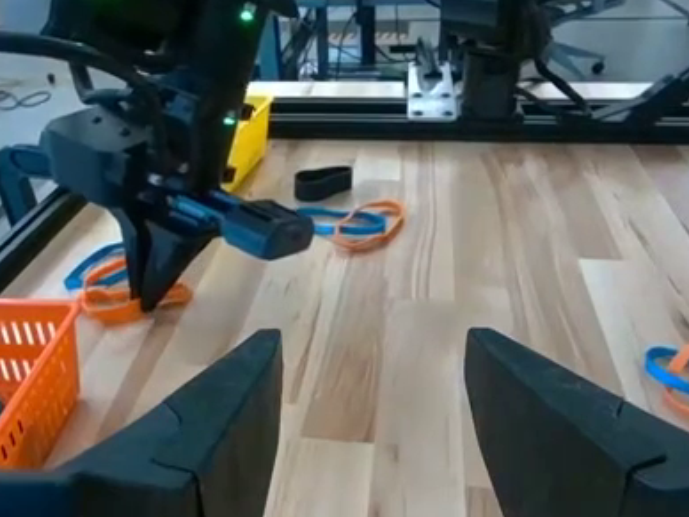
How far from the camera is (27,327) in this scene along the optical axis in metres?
0.305

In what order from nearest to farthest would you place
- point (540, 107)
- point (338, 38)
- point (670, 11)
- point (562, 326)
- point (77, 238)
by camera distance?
1. point (562, 326)
2. point (77, 238)
3. point (540, 107)
4. point (338, 38)
5. point (670, 11)

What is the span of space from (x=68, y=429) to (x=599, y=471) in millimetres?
304

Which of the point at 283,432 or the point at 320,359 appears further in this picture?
the point at 320,359

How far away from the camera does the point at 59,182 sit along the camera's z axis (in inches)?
11.56

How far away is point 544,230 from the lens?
0.449m

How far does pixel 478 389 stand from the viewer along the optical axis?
0.099m

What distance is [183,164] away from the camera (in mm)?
314

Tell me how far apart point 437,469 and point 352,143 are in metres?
0.389

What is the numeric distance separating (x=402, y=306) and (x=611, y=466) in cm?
31.8

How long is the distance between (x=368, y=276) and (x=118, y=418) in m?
0.186

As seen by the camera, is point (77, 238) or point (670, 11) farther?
point (670, 11)

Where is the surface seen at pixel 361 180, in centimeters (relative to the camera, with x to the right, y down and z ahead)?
(1.5, -7.2, 52.8)

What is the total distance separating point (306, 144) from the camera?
59.6 centimetres

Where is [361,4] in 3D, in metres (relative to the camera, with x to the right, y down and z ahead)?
(0.042, -0.666, 1.503)

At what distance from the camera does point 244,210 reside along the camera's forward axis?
12.43 inches

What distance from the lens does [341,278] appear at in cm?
40.6

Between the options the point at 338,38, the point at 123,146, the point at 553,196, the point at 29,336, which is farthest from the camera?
the point at 338,38

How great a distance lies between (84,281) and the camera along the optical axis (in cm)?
40.0

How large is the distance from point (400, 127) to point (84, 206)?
0.314 metres

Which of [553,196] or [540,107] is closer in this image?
[553,196]

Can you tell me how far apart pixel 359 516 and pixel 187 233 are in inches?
6.99

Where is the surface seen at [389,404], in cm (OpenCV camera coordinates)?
(2.4, 7.9, 31.2)
